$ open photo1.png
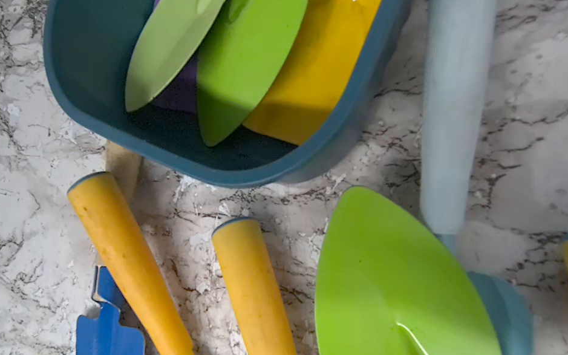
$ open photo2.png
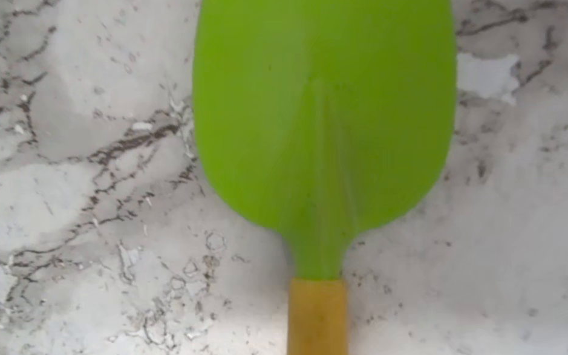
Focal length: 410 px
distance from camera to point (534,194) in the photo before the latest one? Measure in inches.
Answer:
6.9
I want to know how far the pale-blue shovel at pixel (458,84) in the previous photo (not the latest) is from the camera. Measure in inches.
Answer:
6.4
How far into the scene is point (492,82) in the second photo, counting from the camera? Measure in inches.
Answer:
4.8
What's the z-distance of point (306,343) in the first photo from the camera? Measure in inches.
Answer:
7.8
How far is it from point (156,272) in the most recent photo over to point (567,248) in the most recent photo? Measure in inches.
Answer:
5.0
